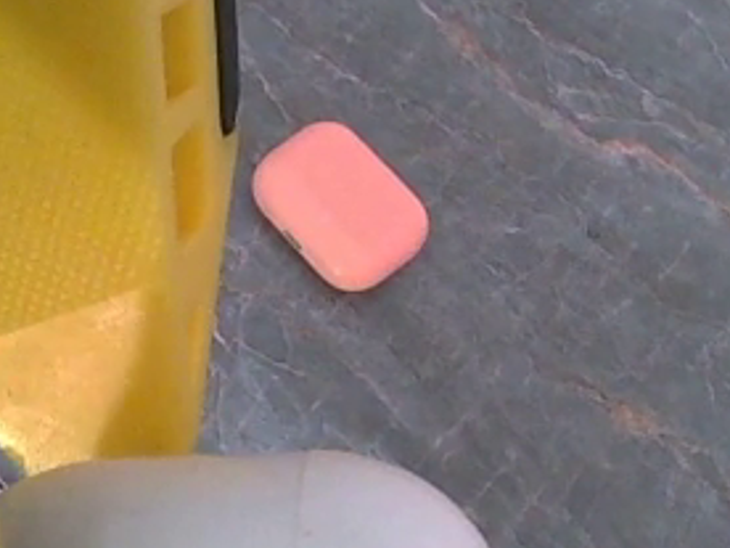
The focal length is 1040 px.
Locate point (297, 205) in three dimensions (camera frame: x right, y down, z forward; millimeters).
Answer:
(-24, -23, 356)

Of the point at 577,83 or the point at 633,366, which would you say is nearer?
the point at 633,366

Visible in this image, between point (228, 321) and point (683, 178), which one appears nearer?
point (228, 321)

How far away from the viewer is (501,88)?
0.422 meters

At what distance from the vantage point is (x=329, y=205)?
356 mm

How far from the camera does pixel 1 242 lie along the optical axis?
88 mm

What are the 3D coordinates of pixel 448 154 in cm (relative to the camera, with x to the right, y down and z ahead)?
(3.1, -4.4, 40.1)

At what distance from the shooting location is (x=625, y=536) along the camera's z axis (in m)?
0.350

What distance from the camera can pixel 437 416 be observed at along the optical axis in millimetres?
352

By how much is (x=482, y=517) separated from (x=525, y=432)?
0.114 feet

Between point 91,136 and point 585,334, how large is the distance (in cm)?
31.6

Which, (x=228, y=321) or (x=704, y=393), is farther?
(x=704, y=393)

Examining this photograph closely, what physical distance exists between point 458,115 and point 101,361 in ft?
1.092

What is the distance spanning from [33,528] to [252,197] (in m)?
0.306

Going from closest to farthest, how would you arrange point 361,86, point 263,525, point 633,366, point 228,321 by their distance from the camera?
1. point 263,525
2. point 228,321
3. point 633,366
4. point 361,86

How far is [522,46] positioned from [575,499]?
187mm

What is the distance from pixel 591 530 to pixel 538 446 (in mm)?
33

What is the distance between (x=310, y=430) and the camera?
1.110 feet

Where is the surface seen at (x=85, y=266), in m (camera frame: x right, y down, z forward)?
(-0.024, -0.001, 0.087)

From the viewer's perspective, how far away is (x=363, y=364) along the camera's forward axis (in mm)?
354

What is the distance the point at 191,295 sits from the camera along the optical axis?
0.093 metres

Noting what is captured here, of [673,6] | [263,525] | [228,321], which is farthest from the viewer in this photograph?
[673,6]

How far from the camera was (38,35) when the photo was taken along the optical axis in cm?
8.1
